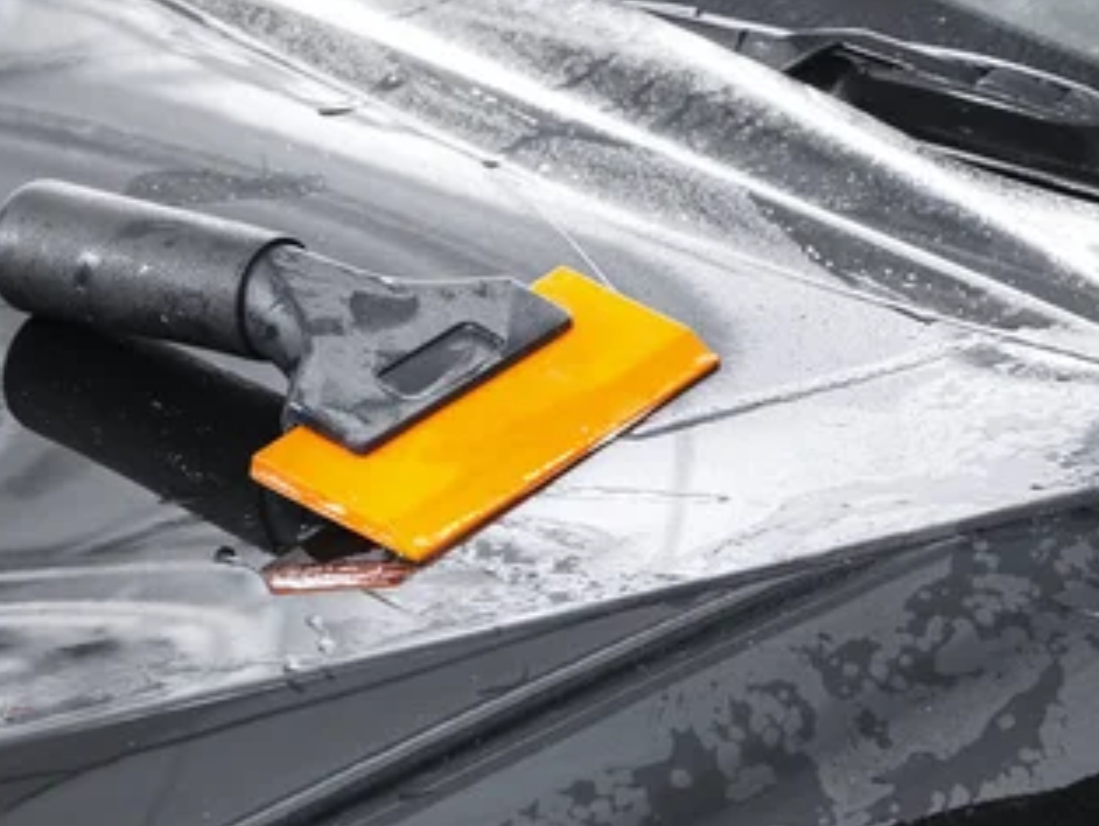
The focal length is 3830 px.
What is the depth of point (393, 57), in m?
1.304
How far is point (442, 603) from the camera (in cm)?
104.1
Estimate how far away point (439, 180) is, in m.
1.212
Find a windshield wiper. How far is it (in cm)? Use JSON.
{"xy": [1086, 138], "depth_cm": 130.5}
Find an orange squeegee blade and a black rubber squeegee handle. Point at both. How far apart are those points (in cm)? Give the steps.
Orange squeegee blade: at (498, 428), depth ~ 108.9 cm
Black rubber squeegee handle: at (267, 302), depth ~ 108.6 cm
Gap across the image ~ 7.4 cm
Depth gap = 108.9 - 108.6 = 0.3 cm
Total distance = sqrt(gap across the image**2 + depth gap**2) = sqrt(7.4**2 + 0.3**2) = 7.4 cm
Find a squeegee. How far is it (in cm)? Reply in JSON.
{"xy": [358, 358], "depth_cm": 108.4}
